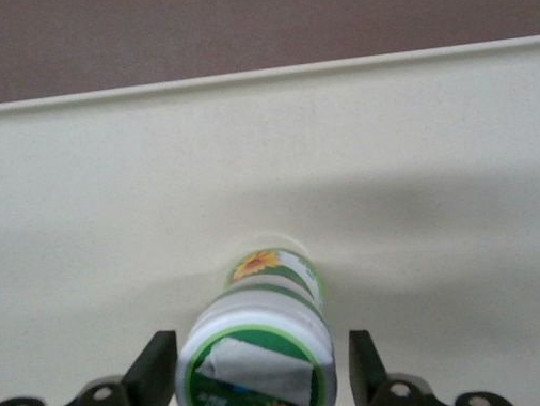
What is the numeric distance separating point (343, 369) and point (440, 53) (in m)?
0.168

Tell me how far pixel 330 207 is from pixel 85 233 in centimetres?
12.8

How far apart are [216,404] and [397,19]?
0.182 metres

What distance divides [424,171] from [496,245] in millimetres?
54

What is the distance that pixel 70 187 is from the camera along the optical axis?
217mm

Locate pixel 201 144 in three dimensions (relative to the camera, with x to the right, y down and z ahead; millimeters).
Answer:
(-34, -29, 208)

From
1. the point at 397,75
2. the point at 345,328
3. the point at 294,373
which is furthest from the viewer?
the point at 345,328

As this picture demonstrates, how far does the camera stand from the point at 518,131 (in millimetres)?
194

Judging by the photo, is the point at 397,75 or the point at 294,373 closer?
the point at 294,373

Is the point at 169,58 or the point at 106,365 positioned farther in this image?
the point at 106,365

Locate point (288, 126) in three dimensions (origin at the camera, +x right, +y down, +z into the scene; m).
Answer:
(0.009, -0.038, 0.203)

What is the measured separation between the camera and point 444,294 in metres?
0.209

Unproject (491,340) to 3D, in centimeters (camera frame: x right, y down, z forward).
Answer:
(11.7, 7.3, 21.1)

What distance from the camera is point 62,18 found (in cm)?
20.6

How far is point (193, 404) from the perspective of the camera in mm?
136

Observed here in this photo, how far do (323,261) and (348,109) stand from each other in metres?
0.078

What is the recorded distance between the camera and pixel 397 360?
0.217 meters

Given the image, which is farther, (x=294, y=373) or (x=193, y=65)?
(x=193, y=65)

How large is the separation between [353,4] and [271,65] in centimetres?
4.8

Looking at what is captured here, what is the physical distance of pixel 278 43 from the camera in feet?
0.653

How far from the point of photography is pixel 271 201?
0.688 feet

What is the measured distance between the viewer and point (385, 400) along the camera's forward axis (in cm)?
9.7

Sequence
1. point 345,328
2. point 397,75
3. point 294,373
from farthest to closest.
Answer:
point 345,328 → point 397,75 → point 294,373
